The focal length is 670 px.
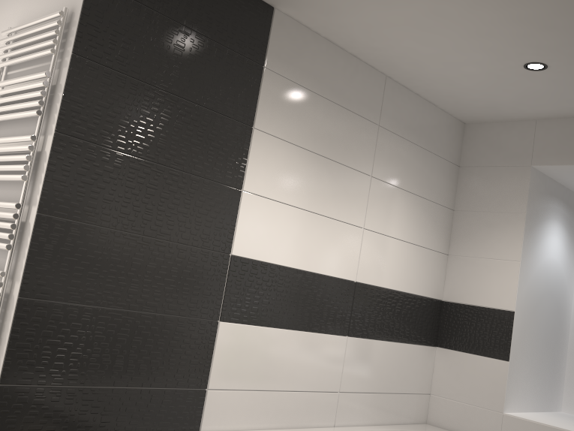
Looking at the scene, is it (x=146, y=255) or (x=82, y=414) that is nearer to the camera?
(x=82, y=414)

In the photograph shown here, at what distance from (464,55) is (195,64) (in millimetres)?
1334

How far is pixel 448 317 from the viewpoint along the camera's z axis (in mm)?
4069

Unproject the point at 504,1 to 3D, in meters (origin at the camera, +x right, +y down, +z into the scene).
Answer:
(0.84, -0.83, 2.58)

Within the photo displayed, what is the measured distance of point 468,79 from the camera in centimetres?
348

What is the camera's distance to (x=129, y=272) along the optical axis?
2.44 m

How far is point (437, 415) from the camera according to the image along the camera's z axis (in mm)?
3998

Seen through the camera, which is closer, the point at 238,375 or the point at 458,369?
the point at 238,375

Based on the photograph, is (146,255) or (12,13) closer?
(146,255)

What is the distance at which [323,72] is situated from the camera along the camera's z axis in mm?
3212

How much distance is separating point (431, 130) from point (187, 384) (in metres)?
2.14

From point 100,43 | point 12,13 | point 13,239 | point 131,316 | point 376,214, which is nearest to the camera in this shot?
point 13,239

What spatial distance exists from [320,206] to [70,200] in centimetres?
134

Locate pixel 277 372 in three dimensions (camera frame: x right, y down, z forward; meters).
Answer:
(-0.04, 0.71, 3.06)

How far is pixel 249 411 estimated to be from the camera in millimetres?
2937

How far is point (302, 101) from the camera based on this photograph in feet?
10.2

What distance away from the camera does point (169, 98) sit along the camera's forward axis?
8.35 ft

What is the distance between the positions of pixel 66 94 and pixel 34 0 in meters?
0.58

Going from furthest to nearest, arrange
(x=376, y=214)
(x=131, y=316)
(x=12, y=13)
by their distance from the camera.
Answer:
(x=376, y=214) > (x=12, y=13) > (x=131, y=316)

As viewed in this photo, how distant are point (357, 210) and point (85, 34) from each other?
1707 mm

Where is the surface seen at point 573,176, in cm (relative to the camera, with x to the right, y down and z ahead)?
(169, -23, 400)

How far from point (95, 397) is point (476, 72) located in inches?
92.5

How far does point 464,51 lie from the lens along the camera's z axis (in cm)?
312
